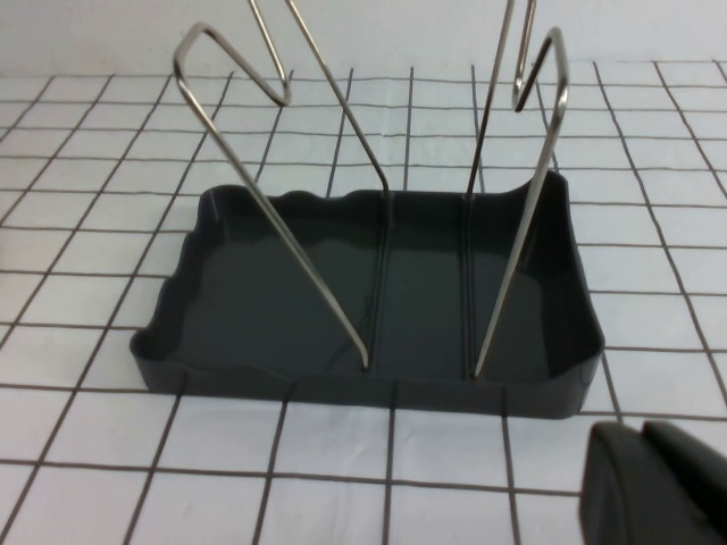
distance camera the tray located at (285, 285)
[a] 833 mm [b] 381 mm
b

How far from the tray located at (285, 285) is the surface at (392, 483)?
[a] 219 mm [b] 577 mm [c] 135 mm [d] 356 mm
c

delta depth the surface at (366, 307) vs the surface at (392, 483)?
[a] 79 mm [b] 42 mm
a

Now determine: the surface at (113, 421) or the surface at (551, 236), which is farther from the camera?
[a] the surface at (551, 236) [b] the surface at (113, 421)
a

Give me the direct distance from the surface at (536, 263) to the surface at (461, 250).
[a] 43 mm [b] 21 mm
a

